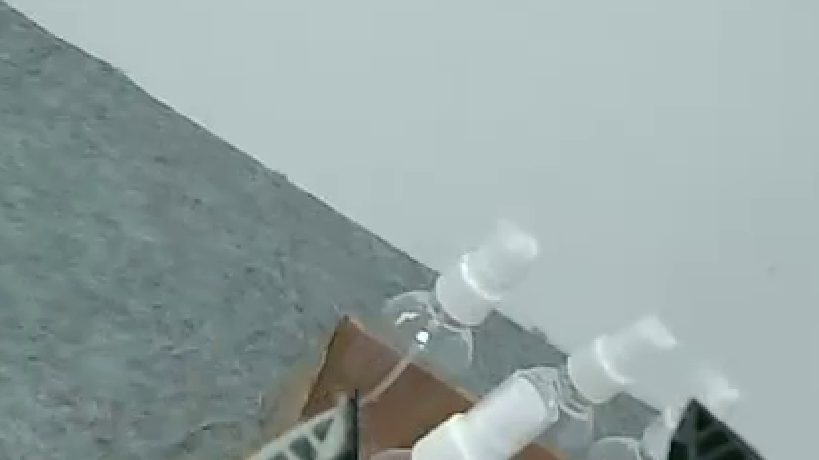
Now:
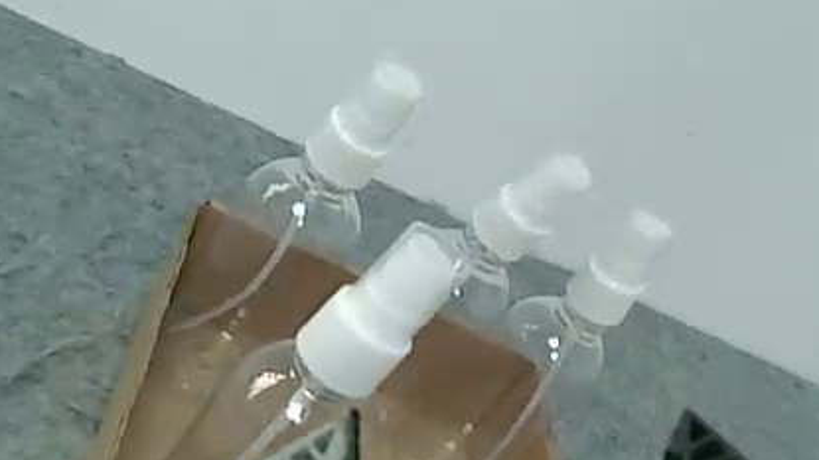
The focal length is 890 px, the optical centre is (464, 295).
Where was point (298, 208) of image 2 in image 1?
[423, 335]
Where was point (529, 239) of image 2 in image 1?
[615, 386]
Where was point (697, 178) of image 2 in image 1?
[789, 341]
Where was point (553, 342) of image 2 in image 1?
out of view
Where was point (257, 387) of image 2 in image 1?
out of view
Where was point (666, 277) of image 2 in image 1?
[750, 429]
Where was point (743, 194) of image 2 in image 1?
out of view
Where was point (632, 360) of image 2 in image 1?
out of view
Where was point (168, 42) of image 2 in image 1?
[328, 169]
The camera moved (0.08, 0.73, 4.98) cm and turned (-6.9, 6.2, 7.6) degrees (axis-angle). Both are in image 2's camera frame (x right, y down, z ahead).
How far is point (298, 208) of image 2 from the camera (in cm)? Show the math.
Same point in image 1: (423, 335)
Lens distortion: small
With the camera's turn undone = (423, 335) rotated by (6.9, -6.2, -7.6) degrees = (324, 239)
Shift in y = 239 - 208 = 31 px
Pixels from centre = 239 - 295 = -56 px
Depth = (focal length × move down - pixels from centre × move ahead) / shift = (890 × 0.73 - (-56) × 4.98) / 31 = (649.7 - (-278.88)) / 31 = 928.58 / 31 = 30.0 cm
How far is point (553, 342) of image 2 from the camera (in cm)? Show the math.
Same point in image 1: out of view, so can't triangulate
Estimated depth ≈ 33.5 cm
